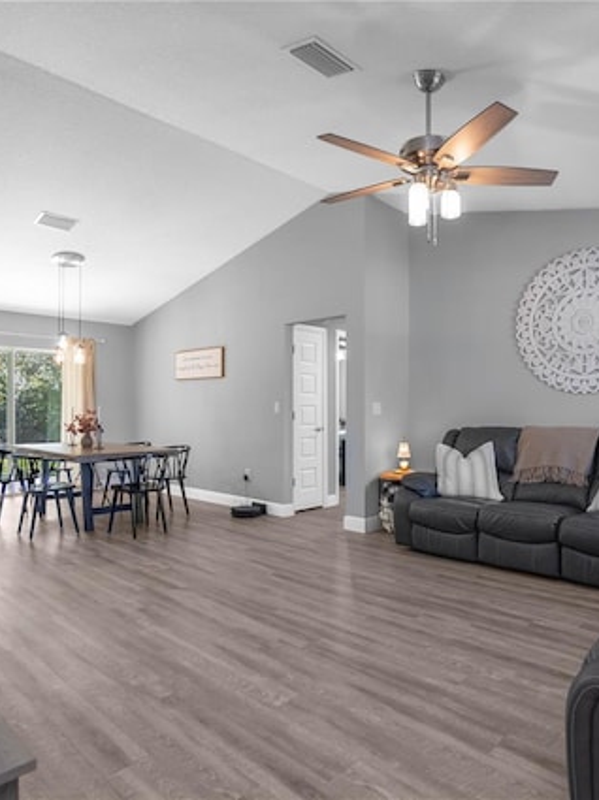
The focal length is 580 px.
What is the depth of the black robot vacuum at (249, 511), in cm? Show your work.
Edge pixels: (230, 513), (267, 508)
Physical span ≈ 39.6 cm
Apparent span = √((267 − 230)² + (513 − 508)²) = 37 px
Distance from the camera = focal length × physical span ÷ apparent span = 580 × 39.6 ÷ 37 = 620.8 cm
